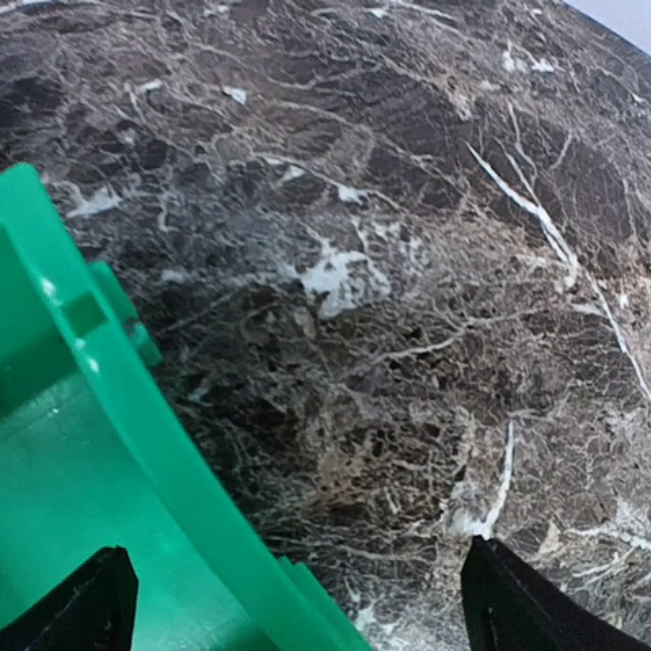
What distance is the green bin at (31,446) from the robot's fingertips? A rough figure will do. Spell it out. ten centimetres
